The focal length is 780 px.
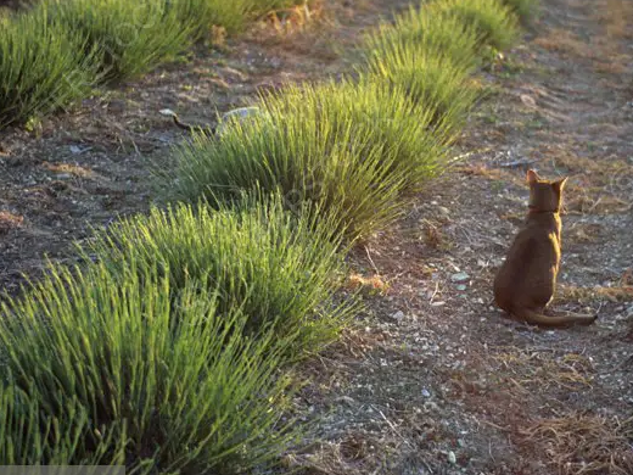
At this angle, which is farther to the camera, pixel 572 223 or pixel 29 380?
pixel 572 223

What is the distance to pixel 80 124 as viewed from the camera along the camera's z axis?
5.17 meters

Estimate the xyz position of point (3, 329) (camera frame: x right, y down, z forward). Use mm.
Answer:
(-823, 244, 2148)

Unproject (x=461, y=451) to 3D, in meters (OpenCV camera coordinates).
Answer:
(0.46, 0.67, 2.39)

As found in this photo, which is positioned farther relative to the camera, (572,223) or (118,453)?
(572,223)

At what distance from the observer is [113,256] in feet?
9.69

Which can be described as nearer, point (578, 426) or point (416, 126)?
point (578, 426)

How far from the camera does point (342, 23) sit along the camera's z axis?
29.5 ft

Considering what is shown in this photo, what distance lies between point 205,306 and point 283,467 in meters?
0.52

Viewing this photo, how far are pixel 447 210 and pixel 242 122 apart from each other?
1204 millimetres

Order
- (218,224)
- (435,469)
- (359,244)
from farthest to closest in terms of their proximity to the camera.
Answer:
(359,244), (218,224), (435,469)

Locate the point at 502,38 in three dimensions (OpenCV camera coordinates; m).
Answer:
(1.76, -1.89, 7.25)

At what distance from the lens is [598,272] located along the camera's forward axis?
11.9 ft

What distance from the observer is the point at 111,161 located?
4745mm

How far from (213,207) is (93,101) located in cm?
245

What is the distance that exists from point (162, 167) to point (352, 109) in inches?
49.2

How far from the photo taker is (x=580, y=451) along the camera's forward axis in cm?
237

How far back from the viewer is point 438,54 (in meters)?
5.88

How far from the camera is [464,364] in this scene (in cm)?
287

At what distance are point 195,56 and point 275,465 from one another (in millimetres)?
5104

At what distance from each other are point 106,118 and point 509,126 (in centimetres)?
283

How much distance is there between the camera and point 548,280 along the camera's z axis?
3046 mm

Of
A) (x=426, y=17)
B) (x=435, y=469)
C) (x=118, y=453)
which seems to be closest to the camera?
(x=118, y=453)
